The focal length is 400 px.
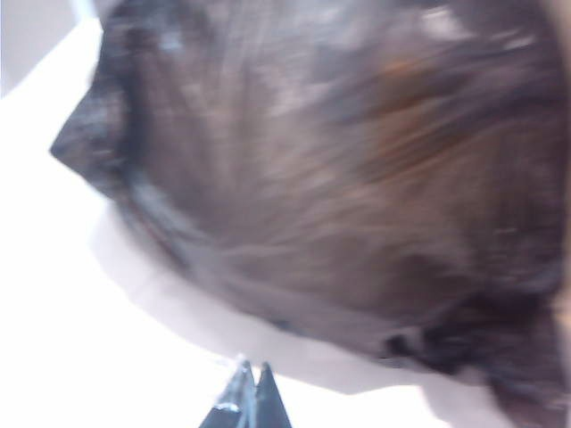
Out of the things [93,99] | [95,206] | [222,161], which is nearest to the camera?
[222,161]

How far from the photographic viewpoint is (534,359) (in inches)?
6.69

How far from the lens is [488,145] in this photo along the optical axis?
0.163 m

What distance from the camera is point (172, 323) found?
240mm

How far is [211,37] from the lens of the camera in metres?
0.184

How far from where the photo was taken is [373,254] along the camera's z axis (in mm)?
174

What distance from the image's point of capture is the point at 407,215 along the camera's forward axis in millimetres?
169

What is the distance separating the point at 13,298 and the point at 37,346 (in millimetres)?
48

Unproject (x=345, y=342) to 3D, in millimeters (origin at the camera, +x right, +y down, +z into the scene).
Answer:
(27, 66, 209)

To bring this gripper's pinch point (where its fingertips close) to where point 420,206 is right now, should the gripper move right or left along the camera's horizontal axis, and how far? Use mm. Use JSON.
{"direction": "right", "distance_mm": 62}

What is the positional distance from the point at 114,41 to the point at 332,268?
0.525ft

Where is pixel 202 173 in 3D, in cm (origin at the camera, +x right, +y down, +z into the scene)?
(-4.3, -2.0, 19.0)

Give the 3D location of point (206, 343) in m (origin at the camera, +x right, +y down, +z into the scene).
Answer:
(-0.049, 0.073, 0.230)

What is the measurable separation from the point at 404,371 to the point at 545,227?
0.329 feet

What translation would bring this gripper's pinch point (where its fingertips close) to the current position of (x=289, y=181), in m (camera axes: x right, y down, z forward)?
(0.008, -0.053, 0.081)

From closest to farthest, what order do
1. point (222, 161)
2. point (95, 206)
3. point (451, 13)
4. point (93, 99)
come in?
point (451, 13) < point (222, 161) < point (93, 99) < point (95, 206)

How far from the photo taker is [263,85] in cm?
17.5

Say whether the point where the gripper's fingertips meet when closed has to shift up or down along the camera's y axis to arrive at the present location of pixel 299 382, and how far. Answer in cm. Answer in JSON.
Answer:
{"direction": "down", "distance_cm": 5.0}

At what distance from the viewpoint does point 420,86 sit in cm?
16.0

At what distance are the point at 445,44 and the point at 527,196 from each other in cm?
7.0

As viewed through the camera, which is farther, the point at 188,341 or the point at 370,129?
the point at 188,341

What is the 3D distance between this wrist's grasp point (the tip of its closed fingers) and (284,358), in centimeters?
13.5

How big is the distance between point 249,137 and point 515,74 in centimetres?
10.9

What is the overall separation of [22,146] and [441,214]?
16.03 inches

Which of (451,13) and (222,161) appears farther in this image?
(222,161)

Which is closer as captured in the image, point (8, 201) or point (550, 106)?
point (550, 106)

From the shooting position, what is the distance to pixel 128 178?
8.80 inches
